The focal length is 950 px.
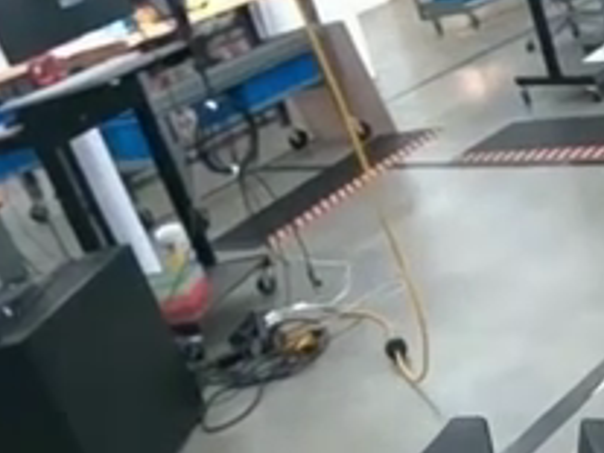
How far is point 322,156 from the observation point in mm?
5100

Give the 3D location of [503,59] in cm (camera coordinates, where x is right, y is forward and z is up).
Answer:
(119.2, 553.4, 97.7)

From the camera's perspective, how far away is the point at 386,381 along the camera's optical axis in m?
2.67

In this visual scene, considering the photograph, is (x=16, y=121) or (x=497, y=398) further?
(x=16, y=121)

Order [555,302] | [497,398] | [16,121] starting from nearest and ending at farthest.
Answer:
[497,398], [555,302], [16,121]

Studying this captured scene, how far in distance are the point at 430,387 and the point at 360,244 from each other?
1.35 m

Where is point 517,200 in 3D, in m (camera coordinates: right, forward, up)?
(0.839, 3.605, 0.102)

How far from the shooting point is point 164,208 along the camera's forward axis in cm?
411.2

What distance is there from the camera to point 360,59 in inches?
207.95

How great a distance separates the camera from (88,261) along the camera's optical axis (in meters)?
2.75

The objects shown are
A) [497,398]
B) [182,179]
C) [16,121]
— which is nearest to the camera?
[497,398]

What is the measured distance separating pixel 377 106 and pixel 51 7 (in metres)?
2.44

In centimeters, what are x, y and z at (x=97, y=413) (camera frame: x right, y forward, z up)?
(-50.4, 245.8, -47.3)

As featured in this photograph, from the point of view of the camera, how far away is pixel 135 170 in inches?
159.74

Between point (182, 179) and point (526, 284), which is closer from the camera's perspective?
point (526, 284)

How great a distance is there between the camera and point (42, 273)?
2.81 meters

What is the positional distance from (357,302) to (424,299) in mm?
273

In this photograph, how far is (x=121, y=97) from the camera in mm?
3449

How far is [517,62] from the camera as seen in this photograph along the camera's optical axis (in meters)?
5.29

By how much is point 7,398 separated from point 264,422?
71.1cm

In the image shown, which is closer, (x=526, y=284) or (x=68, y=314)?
(x=68, y=314)

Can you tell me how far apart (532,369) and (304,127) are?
3.04 metres

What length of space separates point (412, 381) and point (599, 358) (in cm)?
53.4
